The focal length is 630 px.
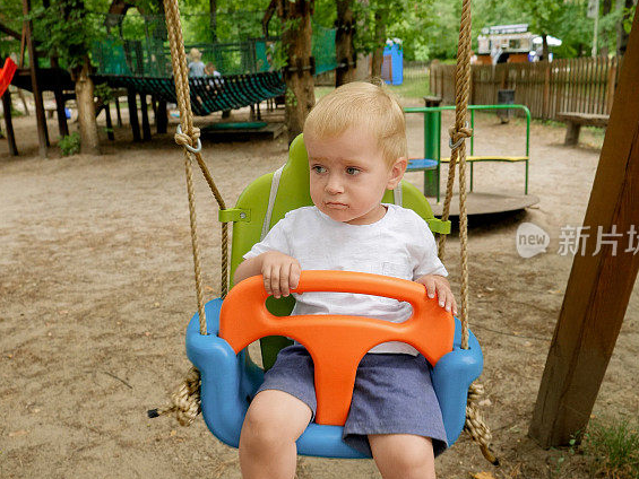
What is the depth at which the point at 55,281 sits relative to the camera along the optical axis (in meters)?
4.53

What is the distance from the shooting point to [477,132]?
12.9 meters

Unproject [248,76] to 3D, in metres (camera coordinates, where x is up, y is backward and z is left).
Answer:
(2.65, -10.17, 1.16)

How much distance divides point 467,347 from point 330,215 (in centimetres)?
50

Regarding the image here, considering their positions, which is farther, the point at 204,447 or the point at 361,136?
the point at 204,447

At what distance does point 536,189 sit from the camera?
23.7 ft

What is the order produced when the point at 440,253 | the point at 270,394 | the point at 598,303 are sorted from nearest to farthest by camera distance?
the point at 270,394, the point at 440,253, the point at 598,303

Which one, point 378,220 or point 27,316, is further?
point 27,316

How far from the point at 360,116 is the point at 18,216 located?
5976mm

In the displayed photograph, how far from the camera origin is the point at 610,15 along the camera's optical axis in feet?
60.0

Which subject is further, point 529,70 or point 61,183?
point 529,70

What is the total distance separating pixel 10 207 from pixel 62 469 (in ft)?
17.6

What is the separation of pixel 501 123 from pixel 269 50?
21.3ft

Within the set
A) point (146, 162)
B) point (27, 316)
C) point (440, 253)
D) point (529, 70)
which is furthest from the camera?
point (529, 70)

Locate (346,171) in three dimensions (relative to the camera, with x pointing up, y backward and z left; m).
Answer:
(0.18, -1.63, -0.07)

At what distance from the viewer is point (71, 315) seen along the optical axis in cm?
390

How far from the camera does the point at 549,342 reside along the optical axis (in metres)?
3.40

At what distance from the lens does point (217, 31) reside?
36.6 ft

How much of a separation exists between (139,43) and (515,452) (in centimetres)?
919

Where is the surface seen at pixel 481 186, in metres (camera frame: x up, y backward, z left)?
(0.63, -7.49, -1.92)

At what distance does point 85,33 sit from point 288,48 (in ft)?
10.1

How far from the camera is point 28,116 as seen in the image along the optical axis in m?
19.7

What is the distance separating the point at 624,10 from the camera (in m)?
14.3
